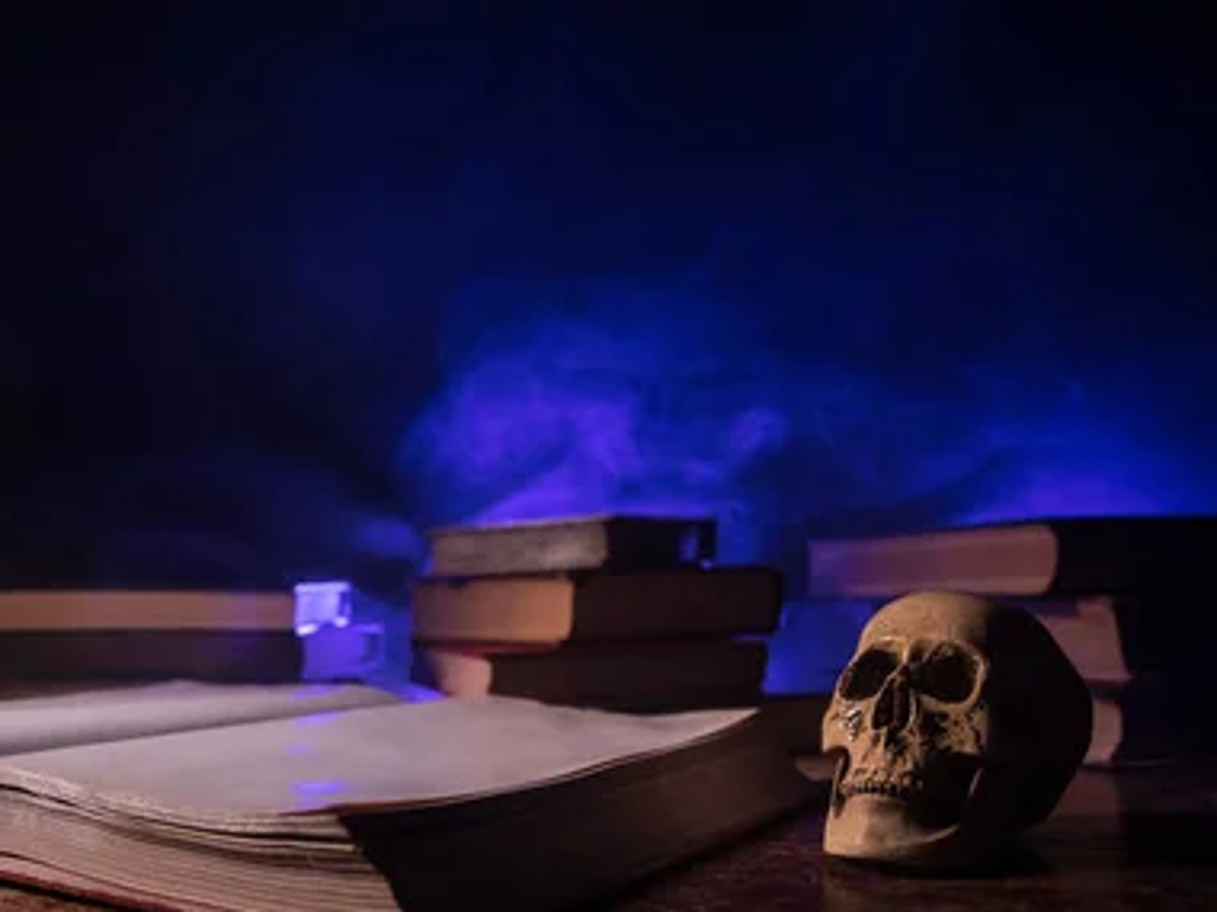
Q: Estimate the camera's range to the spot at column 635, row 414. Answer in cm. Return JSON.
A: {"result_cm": 107.3}
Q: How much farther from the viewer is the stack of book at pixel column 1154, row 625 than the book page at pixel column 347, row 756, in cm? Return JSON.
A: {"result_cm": 22.5}
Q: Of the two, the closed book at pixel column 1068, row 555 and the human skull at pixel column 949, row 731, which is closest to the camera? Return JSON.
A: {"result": "human skull"}
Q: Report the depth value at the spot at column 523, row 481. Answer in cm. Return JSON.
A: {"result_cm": 109.1}
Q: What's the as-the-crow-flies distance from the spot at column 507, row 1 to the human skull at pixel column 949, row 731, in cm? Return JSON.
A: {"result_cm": 62.4}
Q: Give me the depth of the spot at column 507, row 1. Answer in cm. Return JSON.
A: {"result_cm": 100.6}
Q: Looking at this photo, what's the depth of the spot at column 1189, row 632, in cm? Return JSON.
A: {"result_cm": 81.3}
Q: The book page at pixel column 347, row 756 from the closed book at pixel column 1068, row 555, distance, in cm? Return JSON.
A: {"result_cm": 39.3}
